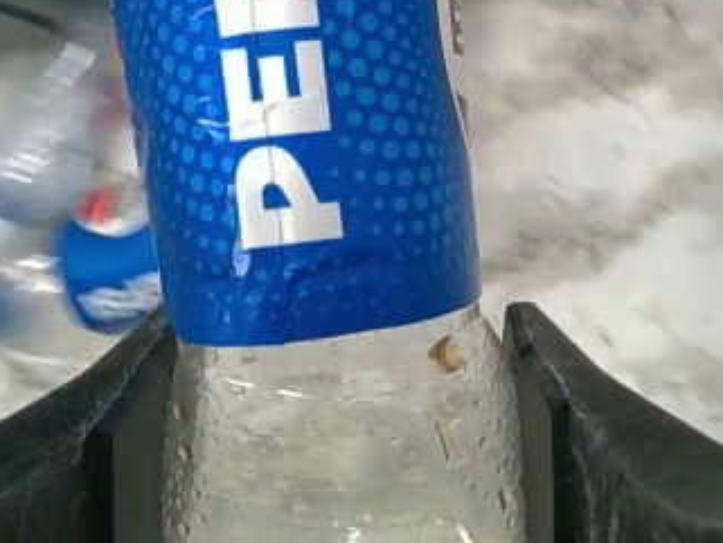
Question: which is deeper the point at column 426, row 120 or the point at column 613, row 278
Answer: the point at column 613, row 278

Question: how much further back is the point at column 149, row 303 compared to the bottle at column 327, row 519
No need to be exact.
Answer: ~0.21 metres

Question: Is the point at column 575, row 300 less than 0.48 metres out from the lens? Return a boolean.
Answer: true

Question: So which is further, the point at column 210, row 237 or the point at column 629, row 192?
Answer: the point at column 629, row 192

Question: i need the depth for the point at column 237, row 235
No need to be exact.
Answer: ~0.11 metres

